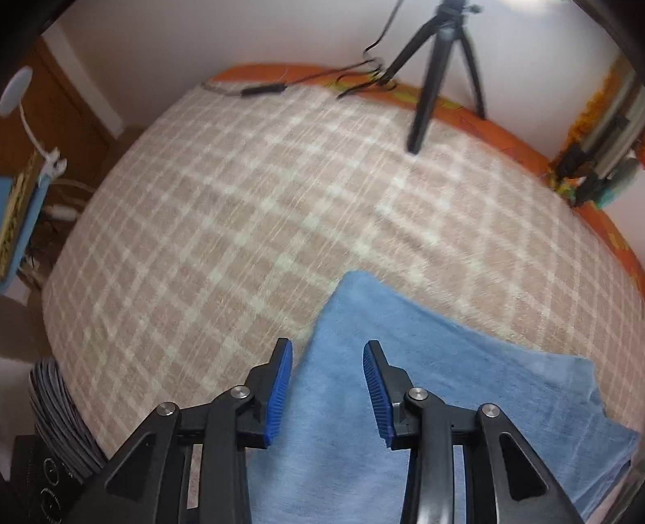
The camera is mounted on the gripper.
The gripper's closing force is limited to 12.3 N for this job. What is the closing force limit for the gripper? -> The closing force limit is 12.3 N.
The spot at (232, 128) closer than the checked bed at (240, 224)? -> no
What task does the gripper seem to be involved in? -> Handling or folding a cloth
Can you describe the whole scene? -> A black gripper with two jaws reaches over a bed-like surface covered in beige and white checked fabric, where a piece of blue cloth lies. A black tripod stands at the far edge near a cable and an orange patterned border. A white lamp and a blue-edged shelf are visible on the left.
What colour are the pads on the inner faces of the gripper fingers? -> The pads are blue.
